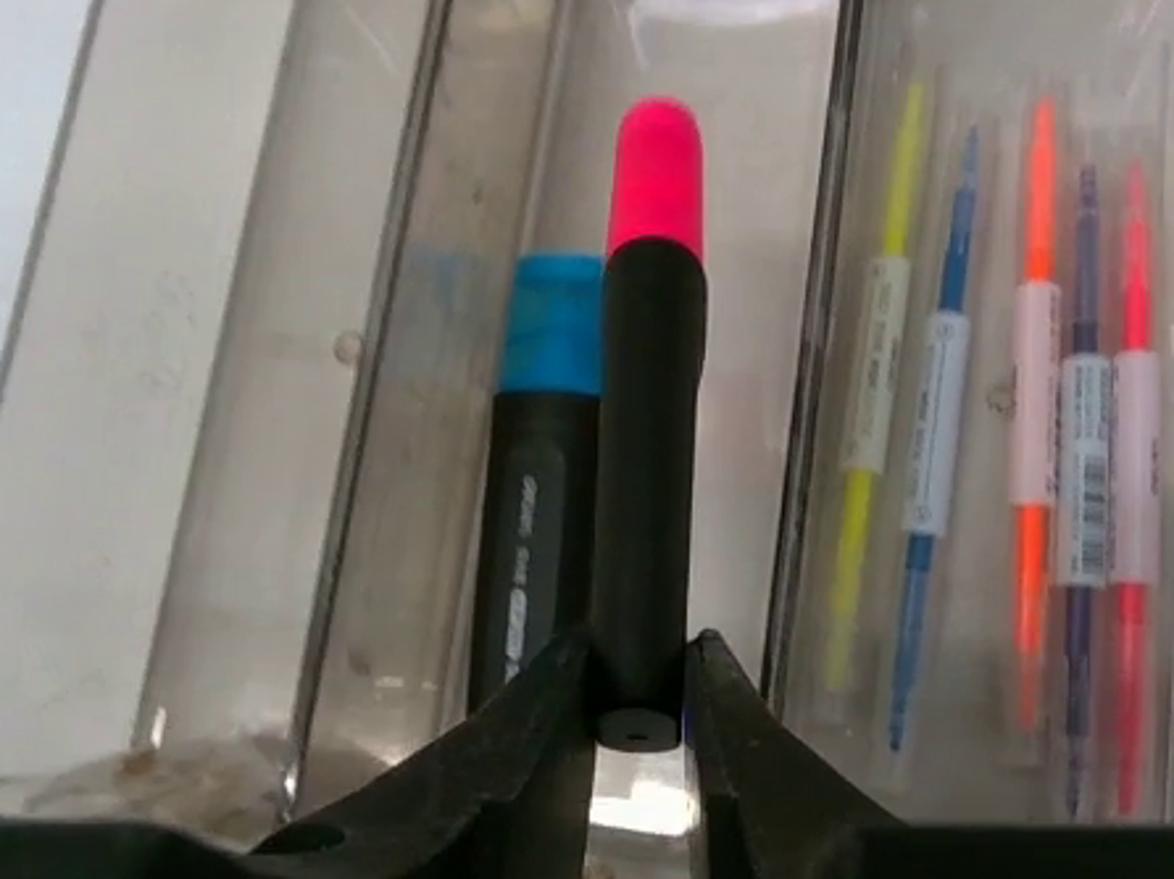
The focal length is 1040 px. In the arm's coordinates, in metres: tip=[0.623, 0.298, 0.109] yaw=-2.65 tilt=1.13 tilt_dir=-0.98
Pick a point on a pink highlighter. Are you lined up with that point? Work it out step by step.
Pink highlighter: pixel (651, 398)
Where the gripper would land if lowered straight down: (637, 654)
Error right in the image ≈ 0.004 m
Error up in the image ≈ 0.034 m
Image right, in the arm's axes = (cos(yaw), sin(yaw)) = (cos(-2.65), sin(-2.65)) = (-0.882, -0.472)
Image up, in the arm's axes = (-sin(yaw), cos(yaw)) = (0.472, -0.882)
Move = error right × image right + error up × image up = 0.004 × (-0.882, -0.472) + 0.034 × (0.472, -0.882) = (0.013, -0.032) m
New position = tip + move = (0.623, 0.298) + (0.013, -0.032) = (0.636, 0.266) m
Distance to move = √(0.013² + (-0.032)²) = 0.035 m
Lined up (within 0.02 m)? 0.035 ≥ 0.02, so no
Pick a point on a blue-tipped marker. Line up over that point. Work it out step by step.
Blue-tipped marker: pixel (540, 503)
Where the gripper would land if lowered straight down: (637, 654)
Error right in the image ≈ -0.037 m
Error up in the image ≈ 0.039 m
Image right, in the arm's axes = (cos(yaw), sin(yaw)) = (cos(-2.65), sin(-2.65)) = (-0.882, -0.472)
Image up, in the arm's axes = (-sin(yaw), cos(yaw)) = (0.472, -0.882)
Move = error right × image right + error up × image up = -0.037 × (-0.882, -0.472) + 0.039 × (0.472, -0.882) = (0.051, -0.017) m
New position = tip + move = (0.623, 0.298) + (0.051, -0.017) = (0.674, 0.281) m
Distance to move = √(0.051² + (-0.017)²) = 0.054 m
Lined up before the move (within 0.02 m)? 0.054 ≥ 0.02, so no
